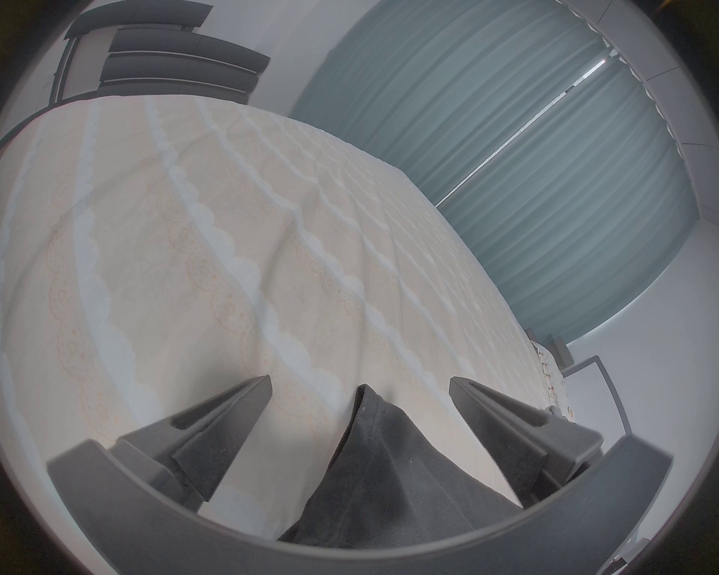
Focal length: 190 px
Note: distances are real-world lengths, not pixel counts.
how far between the point at column 375, row 276 and the point at column 184, row 243
Roughly is fine. Answer: 16 centimeters
Depth to the point at column 317, row 197, please. Roughly is fine. Answer: 22 centimeters
Can you tell how much farther the camera is from the point at column 215, row 154 than from the point at column 184, row 243? Roughly is fine. Answer: 6 centimeters
How far is the point at column 416, row 262 from the point at column 317, row 197? Roughly is fine. Answer: 17 centimeters
